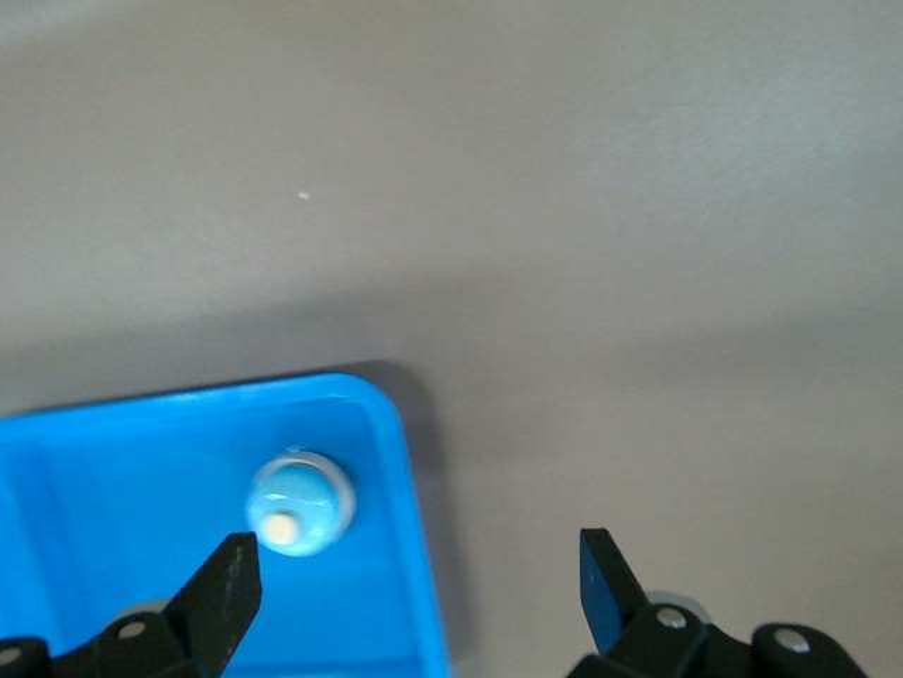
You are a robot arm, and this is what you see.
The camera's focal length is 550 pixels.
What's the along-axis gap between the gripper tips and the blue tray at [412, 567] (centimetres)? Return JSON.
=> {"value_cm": 15.6}
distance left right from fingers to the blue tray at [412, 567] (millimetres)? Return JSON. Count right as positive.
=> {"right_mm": -13}
